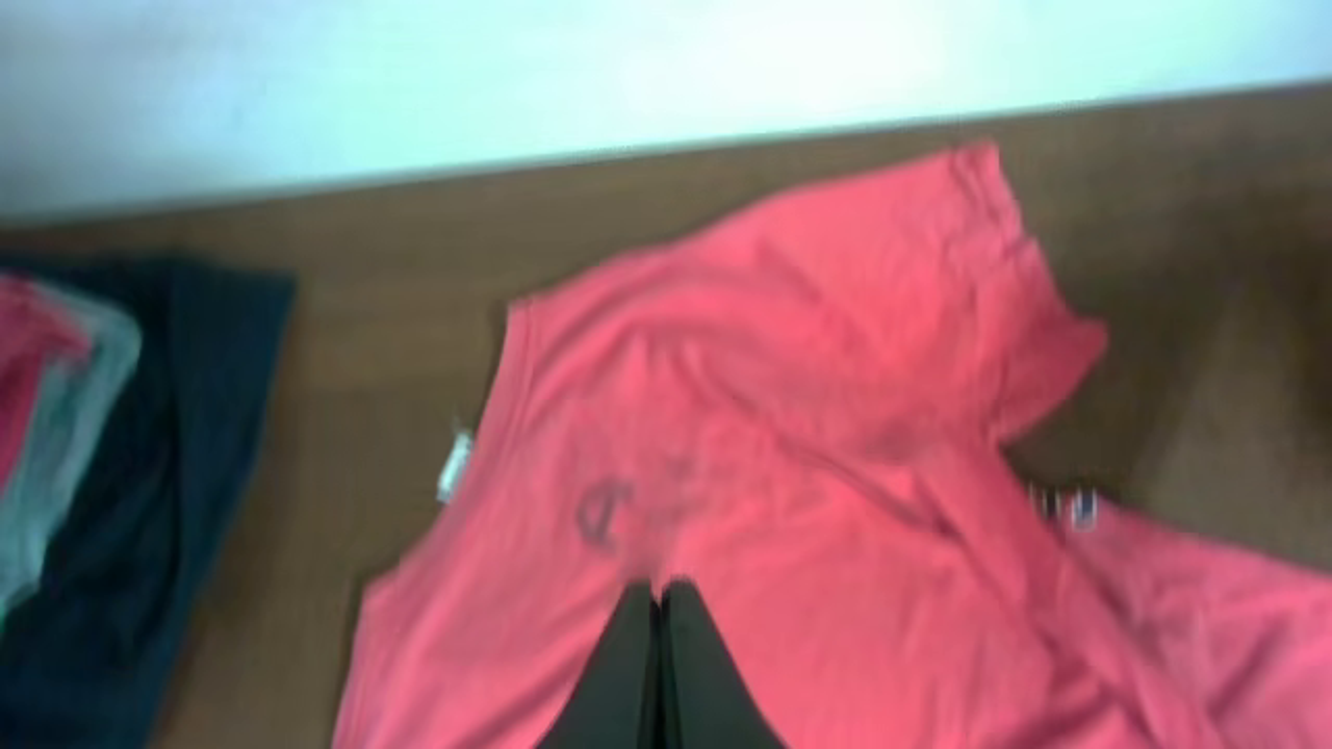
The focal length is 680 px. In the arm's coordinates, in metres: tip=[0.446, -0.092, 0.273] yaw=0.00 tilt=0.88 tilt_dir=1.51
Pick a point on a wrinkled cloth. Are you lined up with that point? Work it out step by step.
Wrinkled cloth: at (90, 641)
Where the gripper would land if lowered straight down: (629, 663)
Error right in the image ≈ -0.252 m
Error up in the image ≈ 0.006 m
Image right, in the arm's axes = (cos(yaw), sin(yaw)) = (cos(0.00), sin(0.00)) = (1.000, 0.000)
Image up, in the arm's axes = (-sin(yaw), cos(yaw)) = (0.000, 1.000)
Move = error right × image right + error up × image up = -0.252 × (1.000, 0.000) + 0.006 × (0.000, 1.000) = (-0.252, 0.006) m
New position = tip + move = (0.446, -0.092) + (-0.252, 0.006) = (0.194, -0.086) m
Distance to move = √((-0.252)² + 0.006²) = 0.252 m
Lined up (within 0.02 m)? 0.252 ≥ 0.02, so no
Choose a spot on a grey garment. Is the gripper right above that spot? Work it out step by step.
Grey garment: at (80, 383)
Where the gripper would land if lowered straight down: (629, 663)
Error right in the image ≈ -0.275 m
Error up in the image ≈ 0.122 m
Image right, in the arm's axes = (cos(yaw), sin(yaw)) = (cos(0.00), sin(0.00)) = (1.000, 0.000)
Image up, in the arm's axes = (-sin(yaw), cos(yaw)) = (0.000, 1.000)
Move = error right × image right + error up × image up = -0.275 × (1.000, 0.000) + 0.122 × (0.000, 1.000) = (-0.275, 0.122) m
New position = tip + move = (0.446, -0.092) + (-0.275, 0.122) = (0.171, 0.030) m
Distance to move = √((-0.275)² + 0.122²) = 0.301 m
Lined up (within 0.02 m)? 0.301 ≥ 0.02, so no
